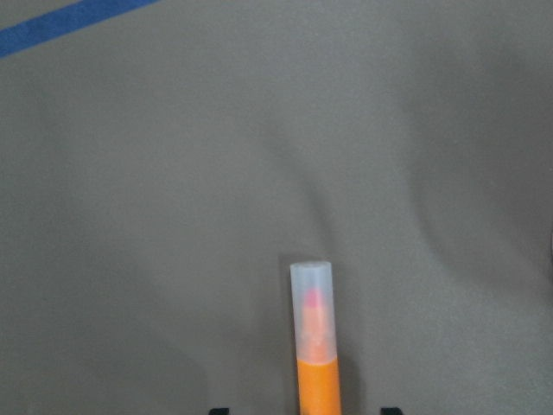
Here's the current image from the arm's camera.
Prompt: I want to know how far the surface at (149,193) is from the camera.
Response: Approx. 0.161 meters.

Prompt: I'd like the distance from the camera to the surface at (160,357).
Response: Approx. 0.163 meters.

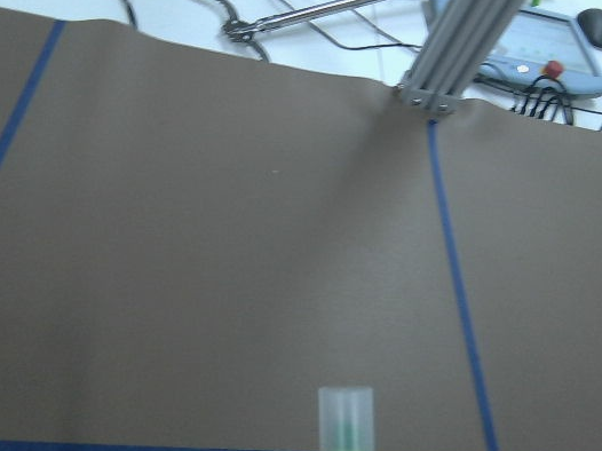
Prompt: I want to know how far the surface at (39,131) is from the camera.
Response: Approx. 0.456 meters.

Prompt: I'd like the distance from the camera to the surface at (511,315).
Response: Approx. 0.471 meters.

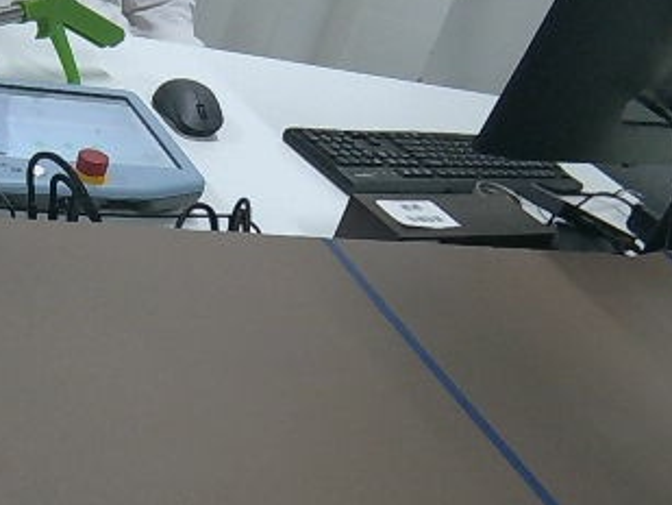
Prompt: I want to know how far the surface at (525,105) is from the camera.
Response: Approx. 0.981 meters.

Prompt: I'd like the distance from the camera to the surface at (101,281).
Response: Approx. 0.619 meters.

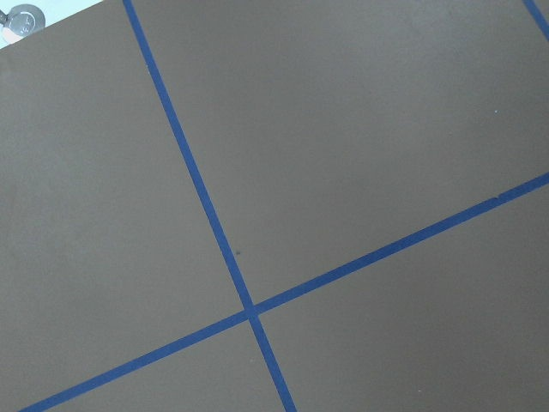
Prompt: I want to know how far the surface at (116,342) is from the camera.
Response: Approx. 0.408 meters.

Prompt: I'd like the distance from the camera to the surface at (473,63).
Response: Approx. 0.425 meters.

